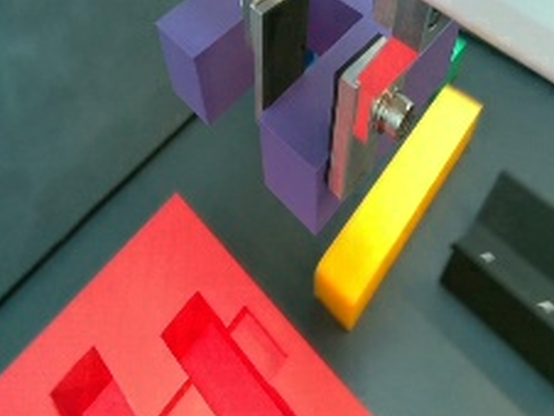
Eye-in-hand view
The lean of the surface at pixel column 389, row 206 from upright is 90°.
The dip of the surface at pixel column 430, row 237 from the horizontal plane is 0°.
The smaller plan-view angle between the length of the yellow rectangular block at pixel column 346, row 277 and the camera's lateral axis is 47°.
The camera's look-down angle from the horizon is 55°.
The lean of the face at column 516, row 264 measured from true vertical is 89°.
